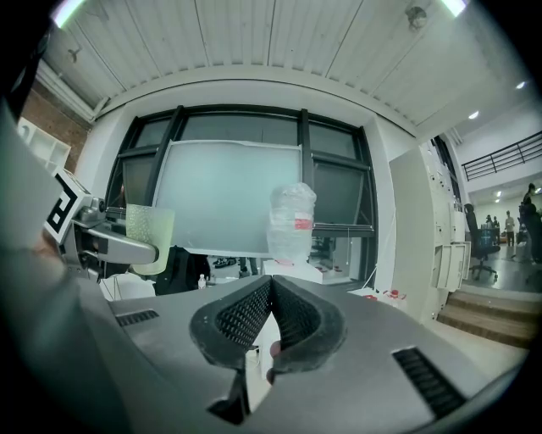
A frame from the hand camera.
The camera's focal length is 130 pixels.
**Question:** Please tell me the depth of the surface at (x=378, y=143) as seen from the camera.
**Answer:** Around 1.24 metres.

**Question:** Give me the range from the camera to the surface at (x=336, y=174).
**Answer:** About 1.49 metres.

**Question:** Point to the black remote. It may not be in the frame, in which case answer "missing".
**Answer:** missing

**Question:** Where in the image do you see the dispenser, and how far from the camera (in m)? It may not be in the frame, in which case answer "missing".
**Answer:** (x=294, y=270), 0.63 metres

